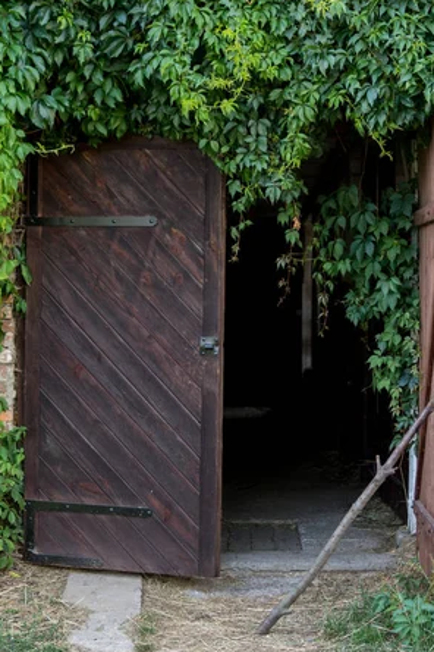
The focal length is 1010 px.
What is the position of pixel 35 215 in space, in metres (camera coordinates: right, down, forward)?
(-0.94, -0.57, 5.25)

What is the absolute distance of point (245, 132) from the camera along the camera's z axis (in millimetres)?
4880

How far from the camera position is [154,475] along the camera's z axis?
5.16m

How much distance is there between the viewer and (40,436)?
5.26 meters

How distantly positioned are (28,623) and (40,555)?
69 cm

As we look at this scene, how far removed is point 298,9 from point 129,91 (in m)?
0.94

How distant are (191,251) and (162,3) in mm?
1201

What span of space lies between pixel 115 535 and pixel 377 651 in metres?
1.56

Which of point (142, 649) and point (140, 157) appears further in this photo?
point (140, 157)

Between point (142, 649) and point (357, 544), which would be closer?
point (142, 649)

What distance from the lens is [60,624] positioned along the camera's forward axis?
4.55 meters

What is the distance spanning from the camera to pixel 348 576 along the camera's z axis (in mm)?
5266

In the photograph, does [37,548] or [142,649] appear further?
[37,548]

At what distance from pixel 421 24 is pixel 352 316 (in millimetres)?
1500

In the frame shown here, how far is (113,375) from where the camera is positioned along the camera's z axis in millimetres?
5213

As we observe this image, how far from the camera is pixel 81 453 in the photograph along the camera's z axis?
5226mm

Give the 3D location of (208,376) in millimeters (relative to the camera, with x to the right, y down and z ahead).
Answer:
(-41, 256, 5088)

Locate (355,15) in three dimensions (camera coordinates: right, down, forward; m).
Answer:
(0.63, -1.41, 4.60)

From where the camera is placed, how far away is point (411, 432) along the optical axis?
4.47 metres

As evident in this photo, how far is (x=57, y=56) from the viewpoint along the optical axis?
4.87 meters

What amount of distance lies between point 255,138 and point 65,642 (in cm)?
248
